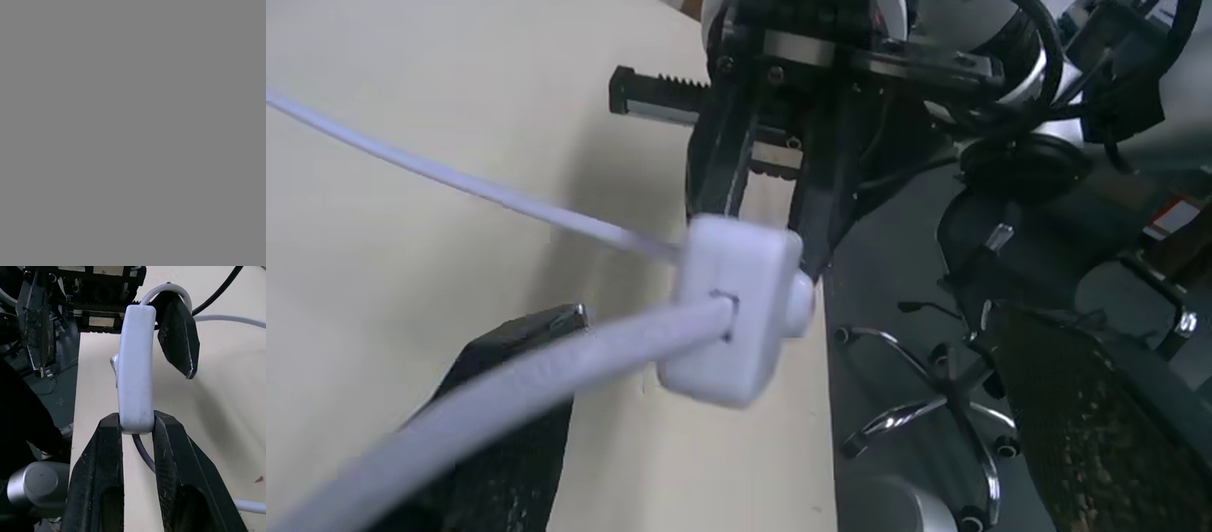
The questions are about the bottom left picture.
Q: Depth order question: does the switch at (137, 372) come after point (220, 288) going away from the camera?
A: nope
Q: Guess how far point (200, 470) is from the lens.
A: 6.6 centimetres
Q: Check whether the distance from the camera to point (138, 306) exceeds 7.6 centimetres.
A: yep
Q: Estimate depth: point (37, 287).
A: 12.8 centimetres
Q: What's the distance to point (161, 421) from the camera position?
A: 8.3 centimetres
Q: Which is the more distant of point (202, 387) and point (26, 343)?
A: point (202, 387)
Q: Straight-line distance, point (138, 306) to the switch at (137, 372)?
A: 3.6 centimetres
